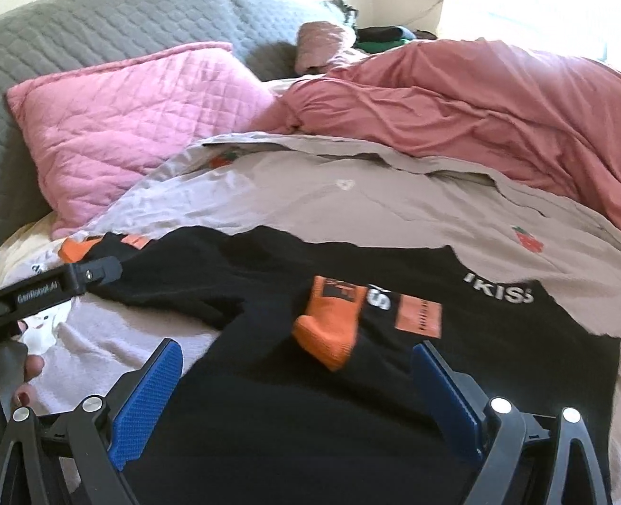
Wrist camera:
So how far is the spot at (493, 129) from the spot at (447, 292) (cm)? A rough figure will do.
42 centimetres.
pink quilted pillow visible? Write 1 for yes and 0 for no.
1
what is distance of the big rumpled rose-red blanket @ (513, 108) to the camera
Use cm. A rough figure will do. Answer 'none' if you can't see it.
43 centimetres.
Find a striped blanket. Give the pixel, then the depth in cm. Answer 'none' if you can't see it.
none
